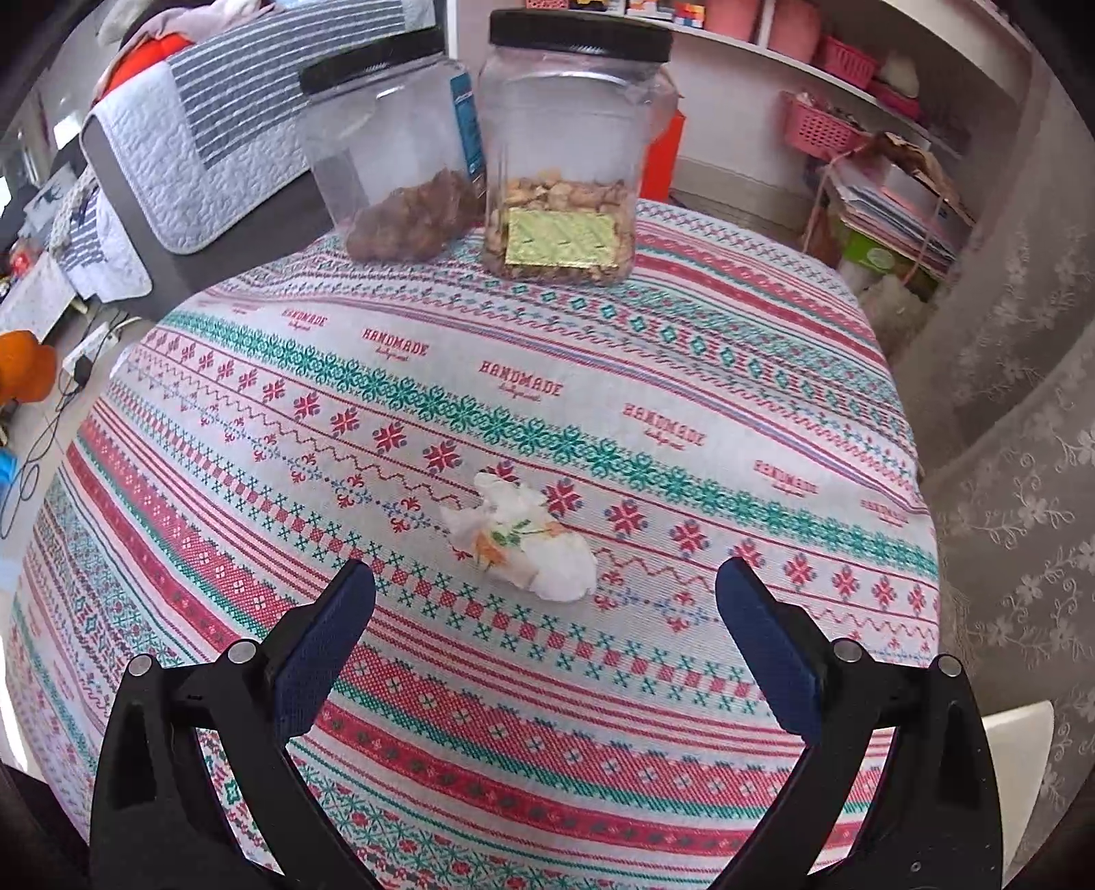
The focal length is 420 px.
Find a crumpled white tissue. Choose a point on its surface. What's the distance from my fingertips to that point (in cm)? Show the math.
Where the fingertips would meet: pixel (551, 562), depth ≈ 12.9 cm
Crumpled white tissue: pixel (527, 544), depth ≈ 14.3 cm
Forward = object depth - fingertip depth = 14.3 - 12.9 = 1.4 cm
Right of the fingertips ≈ -0.8 cm
Down from the fingertips ≈ -0.3 cm
Distance = √(forward² + right² + down²) = √(1.4² + (-0.8)² + (-0.3)²) = 1.6 cm
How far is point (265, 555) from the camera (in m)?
0.157
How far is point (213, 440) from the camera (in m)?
0.183
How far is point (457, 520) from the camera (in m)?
0.170
